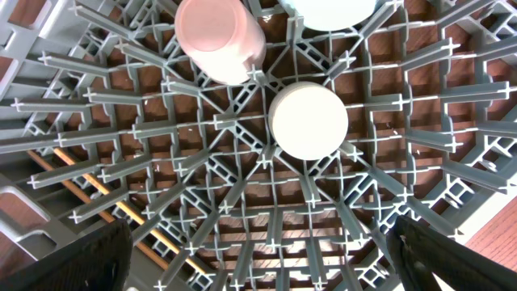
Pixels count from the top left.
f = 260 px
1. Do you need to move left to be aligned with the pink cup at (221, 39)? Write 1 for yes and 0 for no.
1
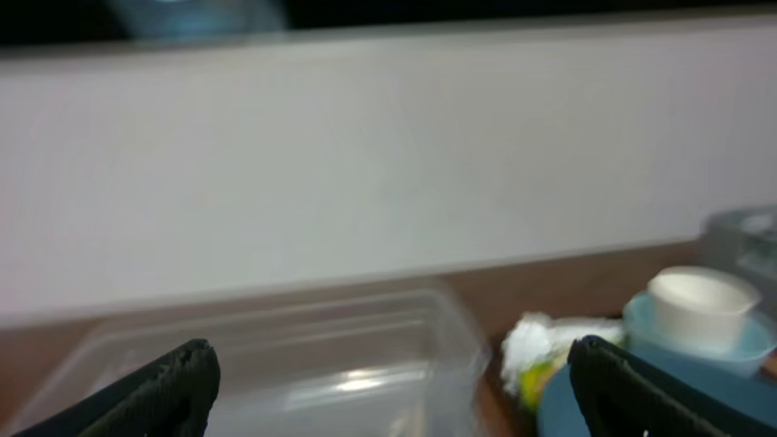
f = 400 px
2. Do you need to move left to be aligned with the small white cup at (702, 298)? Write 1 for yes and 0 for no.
0
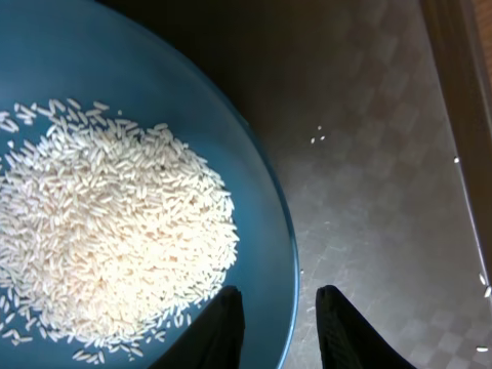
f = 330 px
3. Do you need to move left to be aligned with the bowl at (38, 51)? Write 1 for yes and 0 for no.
1
